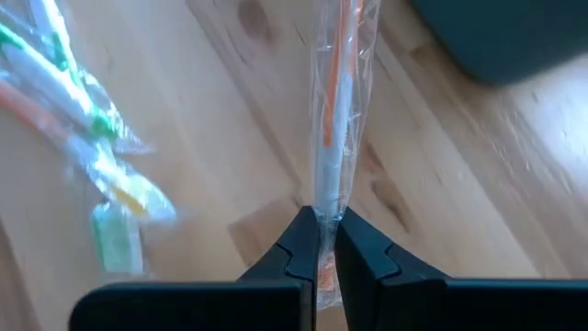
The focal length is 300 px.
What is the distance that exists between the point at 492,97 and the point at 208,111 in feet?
0.575

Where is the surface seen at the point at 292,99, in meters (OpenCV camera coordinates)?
(-0.004, -0.037, 0.170)

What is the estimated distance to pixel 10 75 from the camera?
140 millimetres

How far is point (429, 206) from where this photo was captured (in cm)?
16.4

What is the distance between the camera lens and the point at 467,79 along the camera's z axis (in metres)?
0.188

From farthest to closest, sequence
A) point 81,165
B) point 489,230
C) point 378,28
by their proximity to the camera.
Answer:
1. point 378,28
2. point 489,230
3. point 81,165

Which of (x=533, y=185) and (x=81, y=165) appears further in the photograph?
(x=533, y=185)

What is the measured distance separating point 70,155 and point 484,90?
0.233 metres

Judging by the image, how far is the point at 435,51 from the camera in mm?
191

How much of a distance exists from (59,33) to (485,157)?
249 millimetres

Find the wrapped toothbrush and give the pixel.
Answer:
(328, 207)

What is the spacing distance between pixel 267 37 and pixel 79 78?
0.104 m

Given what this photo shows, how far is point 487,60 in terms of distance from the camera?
6.43 inches

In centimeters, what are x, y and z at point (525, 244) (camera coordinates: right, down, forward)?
(12.6, 4.4, 16.5)

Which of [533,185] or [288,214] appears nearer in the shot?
[288,214]

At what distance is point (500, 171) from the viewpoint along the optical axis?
17.5 centimetres

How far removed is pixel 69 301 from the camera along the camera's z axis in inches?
5.12

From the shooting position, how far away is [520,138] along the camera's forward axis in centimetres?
18.3
